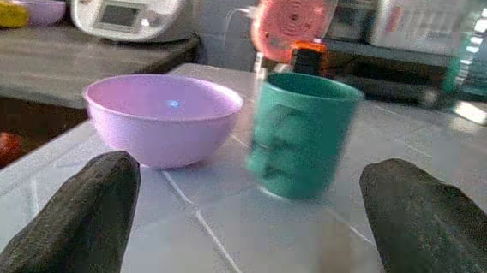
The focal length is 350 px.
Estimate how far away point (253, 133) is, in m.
0.293
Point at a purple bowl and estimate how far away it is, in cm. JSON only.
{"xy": [170, 120], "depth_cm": 26.9}
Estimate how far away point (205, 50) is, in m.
1.131
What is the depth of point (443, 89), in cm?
65.9
